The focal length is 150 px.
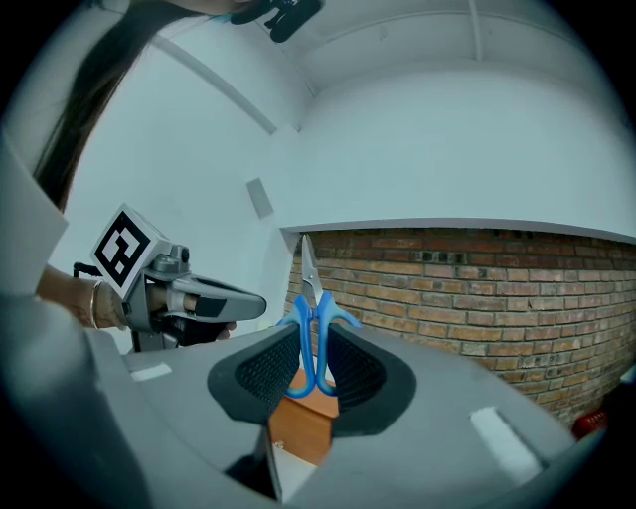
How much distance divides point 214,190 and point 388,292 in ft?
3.29

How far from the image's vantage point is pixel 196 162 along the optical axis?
58.8 cm

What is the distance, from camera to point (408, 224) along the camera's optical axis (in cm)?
53.9

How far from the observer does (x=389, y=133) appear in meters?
0.63

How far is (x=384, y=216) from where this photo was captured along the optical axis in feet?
1.81

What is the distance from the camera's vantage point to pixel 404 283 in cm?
57.0

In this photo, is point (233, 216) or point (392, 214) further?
point (233, 216)

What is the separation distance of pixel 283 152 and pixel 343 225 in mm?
641

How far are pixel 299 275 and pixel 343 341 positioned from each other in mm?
806

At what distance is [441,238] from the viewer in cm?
52.9

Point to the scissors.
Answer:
[313,320]

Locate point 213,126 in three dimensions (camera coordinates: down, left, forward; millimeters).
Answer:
(-727, 613, 620)

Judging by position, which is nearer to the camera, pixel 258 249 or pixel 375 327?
pixel 375 327

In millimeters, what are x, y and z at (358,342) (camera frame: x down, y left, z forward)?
(52, -23, 74)

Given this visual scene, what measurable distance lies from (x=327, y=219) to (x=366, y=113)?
802 millimetres

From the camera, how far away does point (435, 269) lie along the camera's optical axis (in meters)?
0.52

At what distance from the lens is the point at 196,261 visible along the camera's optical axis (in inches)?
24.36
